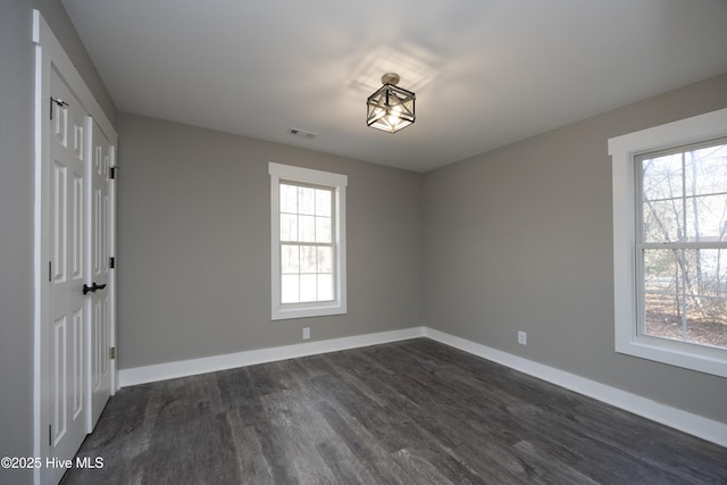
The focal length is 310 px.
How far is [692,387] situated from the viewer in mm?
2221

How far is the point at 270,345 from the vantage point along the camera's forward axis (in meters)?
3.55

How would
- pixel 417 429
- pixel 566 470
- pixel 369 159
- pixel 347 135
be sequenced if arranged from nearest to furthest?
pixel 566 470 < pixel 417 429 < pixel 347 135 < pixel 369 159

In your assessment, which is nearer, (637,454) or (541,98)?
(637,454)

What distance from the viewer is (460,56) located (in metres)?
2.03

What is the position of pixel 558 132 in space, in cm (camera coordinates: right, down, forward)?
(194, -110, 307)

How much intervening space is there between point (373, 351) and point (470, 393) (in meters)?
1.44

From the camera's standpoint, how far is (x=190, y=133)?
10.4 feet

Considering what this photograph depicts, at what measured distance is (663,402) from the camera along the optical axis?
235 cm

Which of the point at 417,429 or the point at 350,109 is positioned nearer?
the point at 417,429

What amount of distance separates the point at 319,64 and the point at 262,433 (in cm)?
259

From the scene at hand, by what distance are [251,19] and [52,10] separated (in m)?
0.94

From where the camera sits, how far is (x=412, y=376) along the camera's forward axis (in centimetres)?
315

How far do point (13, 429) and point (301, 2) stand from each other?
2278mm

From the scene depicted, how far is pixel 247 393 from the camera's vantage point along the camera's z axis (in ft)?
8.97

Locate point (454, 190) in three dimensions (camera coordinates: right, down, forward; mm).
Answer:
(1261, -721, 4258)

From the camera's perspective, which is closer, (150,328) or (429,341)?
(150,328)

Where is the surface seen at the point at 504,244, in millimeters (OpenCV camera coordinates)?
(1649, 26, 3600)

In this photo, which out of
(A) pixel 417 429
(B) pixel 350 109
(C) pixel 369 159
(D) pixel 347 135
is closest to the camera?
(A) pixel 417 429

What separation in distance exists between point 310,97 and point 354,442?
262 cm

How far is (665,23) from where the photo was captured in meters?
1.72

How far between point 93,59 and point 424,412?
11.4 feet

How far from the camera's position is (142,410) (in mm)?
2416
